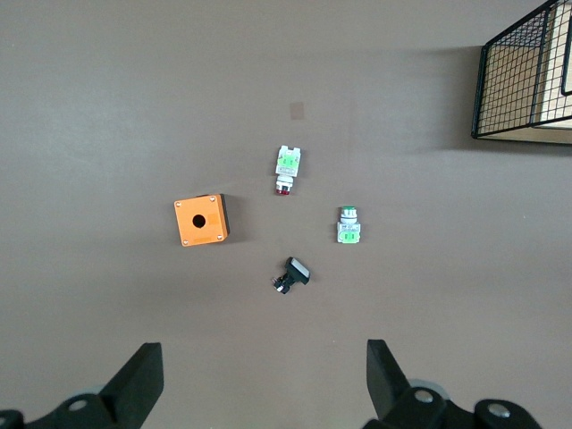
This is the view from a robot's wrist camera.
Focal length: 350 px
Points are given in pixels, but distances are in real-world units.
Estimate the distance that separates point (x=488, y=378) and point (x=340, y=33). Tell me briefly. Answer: The distance of point (x=488, y=378) from point (x=340, y=33) is about 0.70m.
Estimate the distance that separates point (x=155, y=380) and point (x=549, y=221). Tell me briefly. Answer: The distance of point (x=155, y=380) from point (x=549, y=221) is about 0.72m.
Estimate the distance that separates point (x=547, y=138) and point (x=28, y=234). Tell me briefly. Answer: The distance of point (x=547, y=138) from point (x=28, y=234) is about 0.94m.
